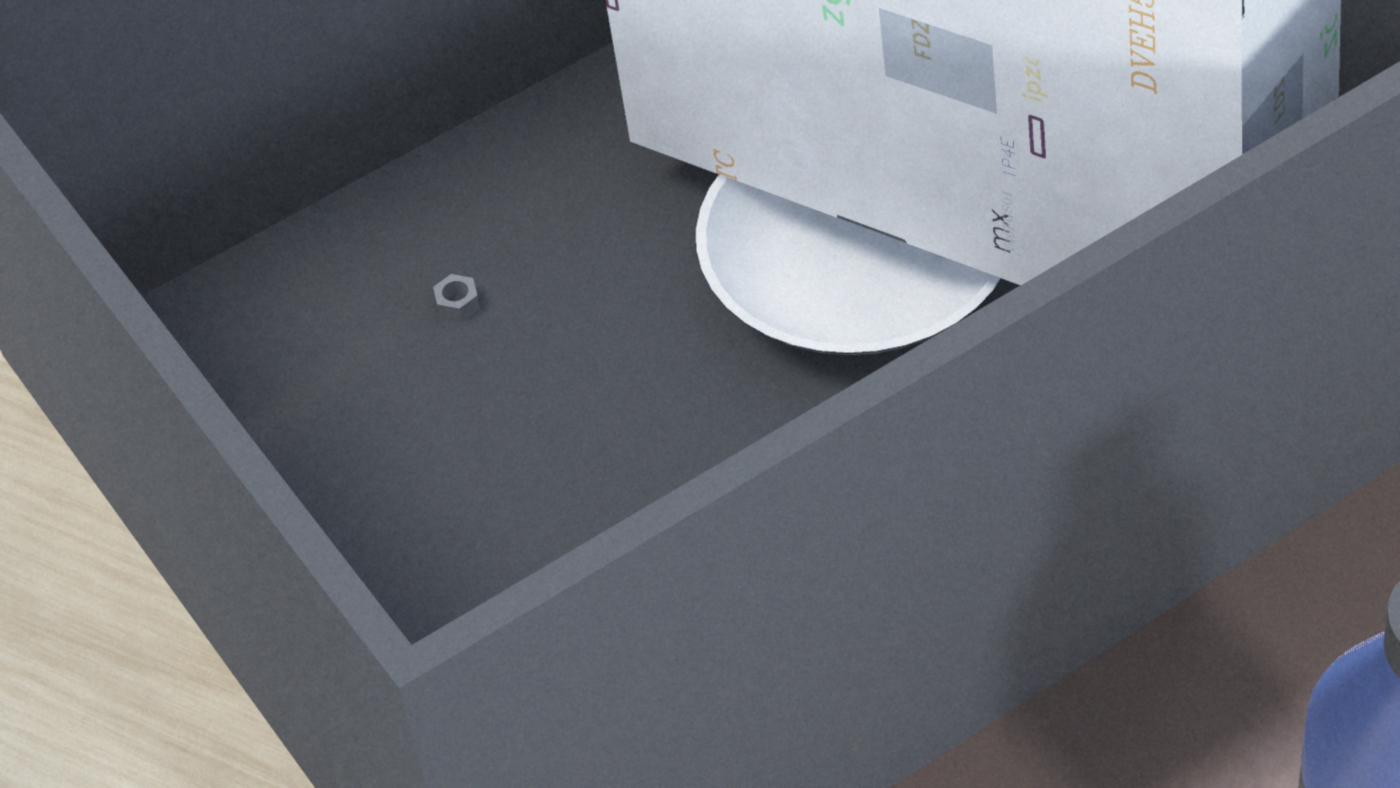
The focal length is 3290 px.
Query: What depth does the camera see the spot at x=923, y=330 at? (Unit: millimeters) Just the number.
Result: 989
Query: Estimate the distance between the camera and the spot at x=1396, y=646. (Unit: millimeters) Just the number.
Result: 742
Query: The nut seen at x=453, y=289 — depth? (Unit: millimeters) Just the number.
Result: 1040
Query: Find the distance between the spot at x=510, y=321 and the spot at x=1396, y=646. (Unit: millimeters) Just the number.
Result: 372
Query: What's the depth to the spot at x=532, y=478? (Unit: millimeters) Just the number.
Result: 994
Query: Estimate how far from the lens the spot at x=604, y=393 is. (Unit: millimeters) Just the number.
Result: 1012
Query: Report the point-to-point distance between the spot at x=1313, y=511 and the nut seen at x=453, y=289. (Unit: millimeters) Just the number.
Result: 277
